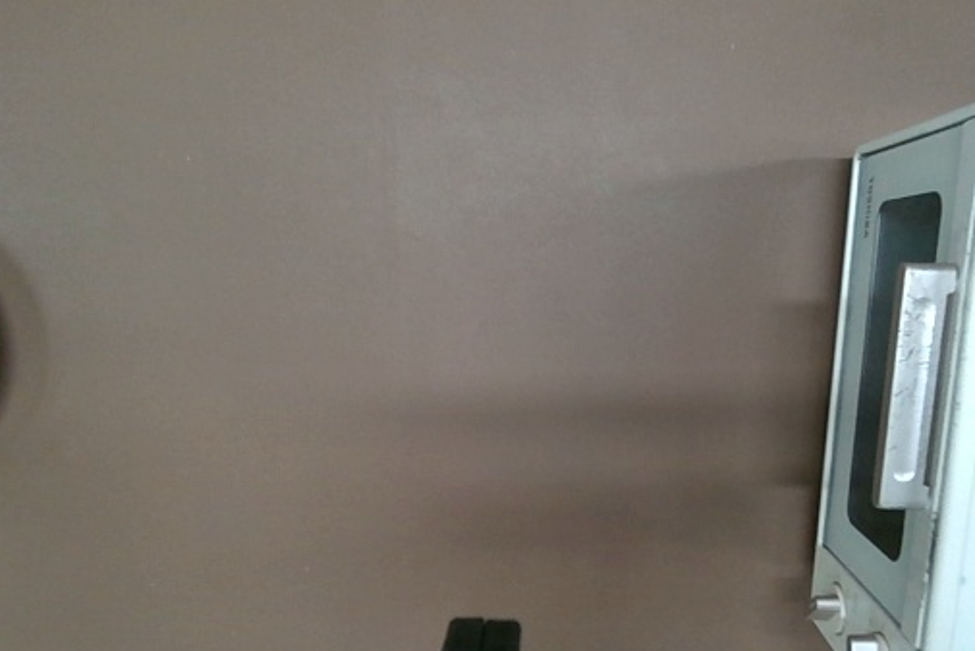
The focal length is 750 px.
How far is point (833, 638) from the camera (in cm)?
50.3
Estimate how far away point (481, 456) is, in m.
0.602
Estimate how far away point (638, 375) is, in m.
0.588
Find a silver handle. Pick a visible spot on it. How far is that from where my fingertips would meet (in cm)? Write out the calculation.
Where the fingertips would meet: at (494, 650), depth ≈ 15.5 cm
Silver handle: at (925, 286), depth ≈ 38.5 cm
Forward = object depth - fingertip depth = 38.5 - 15.5 = 23.0 cm
Right of the fingertips ≈ 21.0 cm
Down from the fingertips ≈ -10.9 cm
Straight-line distance = √(forward² + right² + down²) = √(23.0² + 21.0² + (-10.9)²) = 33.0 cm
